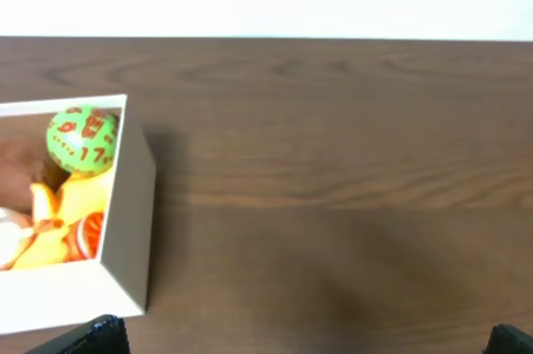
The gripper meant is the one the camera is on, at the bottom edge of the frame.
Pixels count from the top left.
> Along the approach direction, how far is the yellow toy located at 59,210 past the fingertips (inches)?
Roughly 9.0 inches.
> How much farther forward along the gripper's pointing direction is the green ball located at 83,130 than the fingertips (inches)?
Approx. 10.3 inches.
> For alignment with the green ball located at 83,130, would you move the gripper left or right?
From what I can see, left.
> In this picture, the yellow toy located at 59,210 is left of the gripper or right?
Left for the yellow toy located at 59,210.
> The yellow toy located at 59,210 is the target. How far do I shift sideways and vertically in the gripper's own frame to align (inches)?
Move the gripper 8.4 inches to the left and 2.6 inches down.
